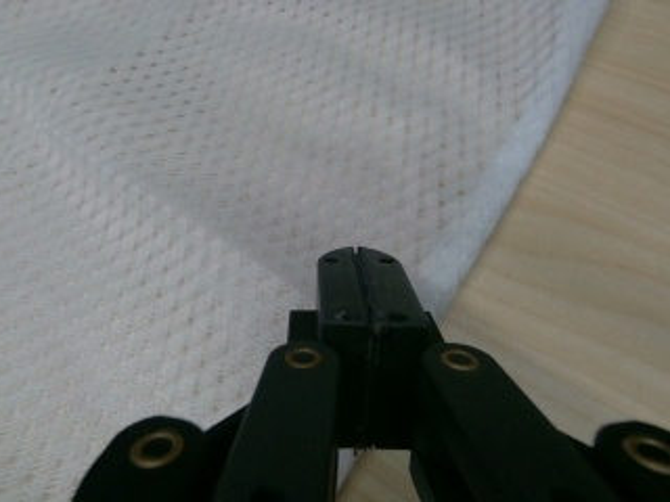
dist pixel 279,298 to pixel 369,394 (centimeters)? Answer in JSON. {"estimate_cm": 5.6}
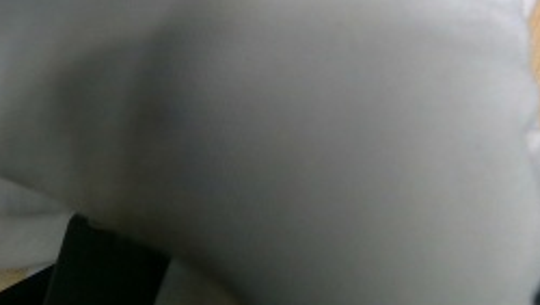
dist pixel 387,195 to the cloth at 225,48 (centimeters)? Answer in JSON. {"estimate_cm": 2.8}
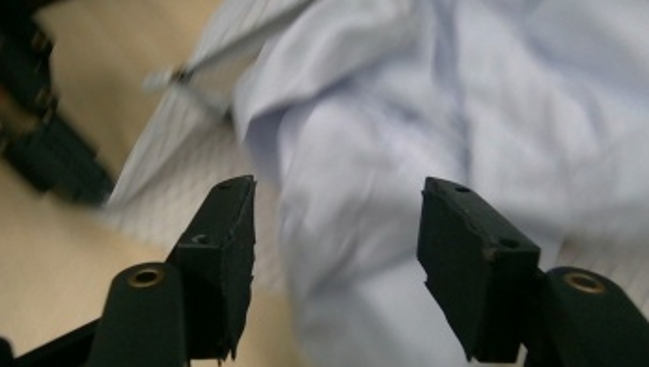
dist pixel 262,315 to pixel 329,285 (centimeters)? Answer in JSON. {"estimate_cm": 2.9}
